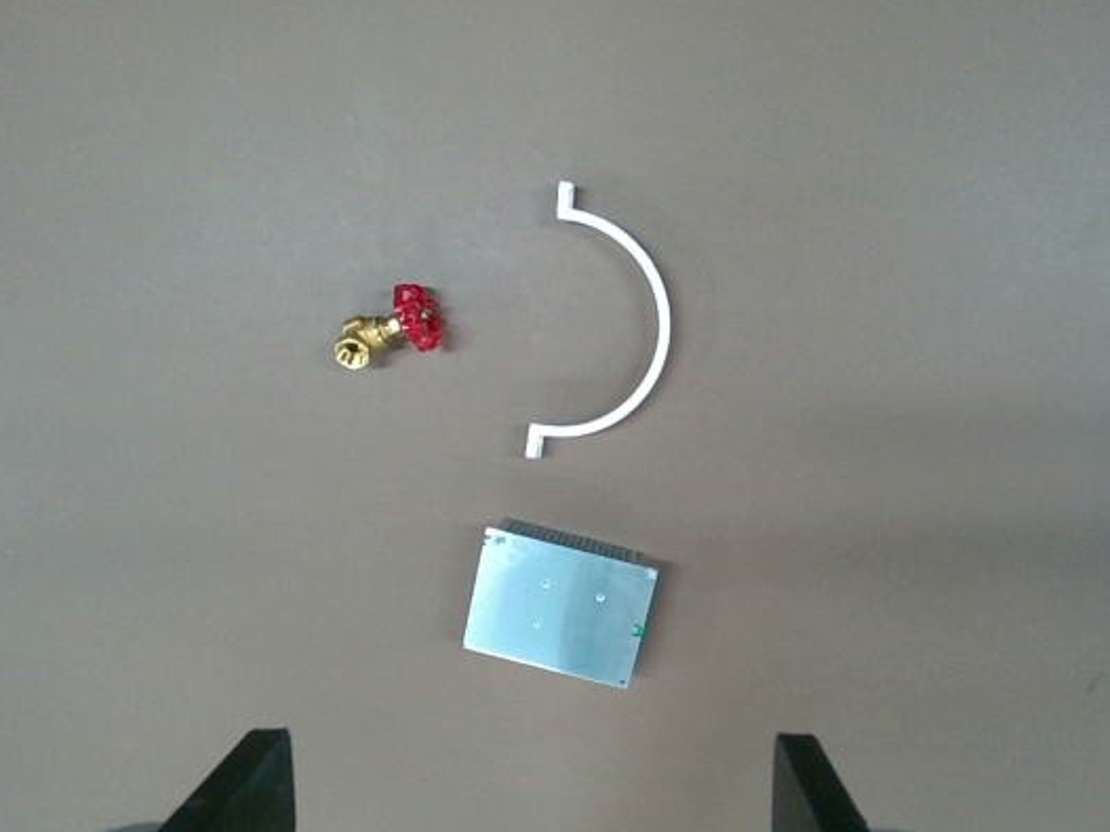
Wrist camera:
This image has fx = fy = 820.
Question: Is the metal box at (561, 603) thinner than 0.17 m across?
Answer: Yes

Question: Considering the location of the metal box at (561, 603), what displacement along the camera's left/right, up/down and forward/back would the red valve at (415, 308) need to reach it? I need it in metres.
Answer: Right 0.102 m / down 0.214 m / forward 0.033 m

